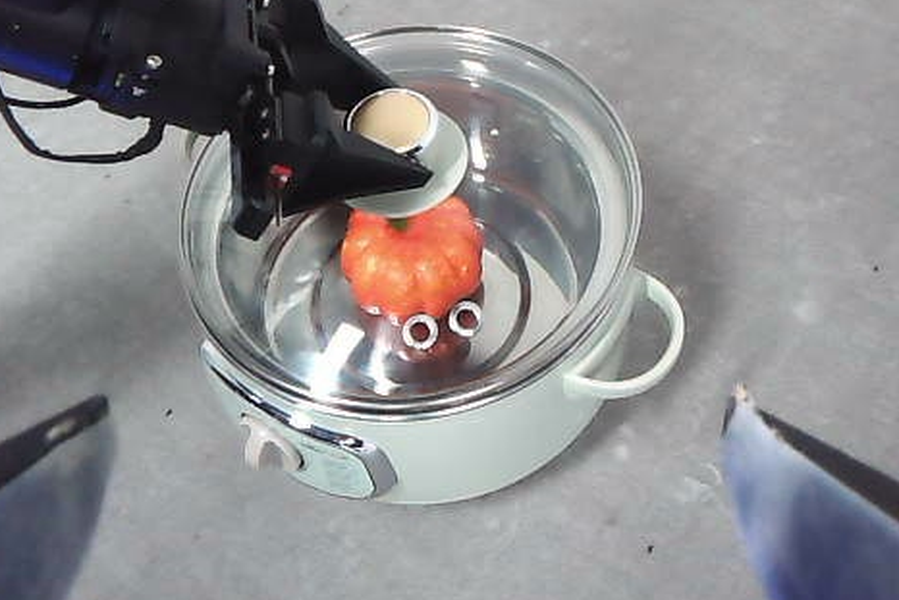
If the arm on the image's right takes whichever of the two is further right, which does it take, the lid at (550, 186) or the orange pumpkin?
the lid
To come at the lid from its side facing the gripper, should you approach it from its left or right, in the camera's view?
left
